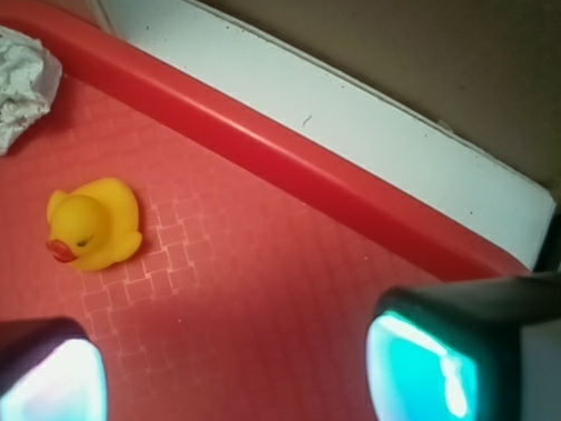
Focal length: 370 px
viewer distance to point (x=176, y=167) - 0.138 m
distance camera to point (x=421, y=38) - 0.132 m
the duck at (x=94, y=224) camera distance - 0.108 m
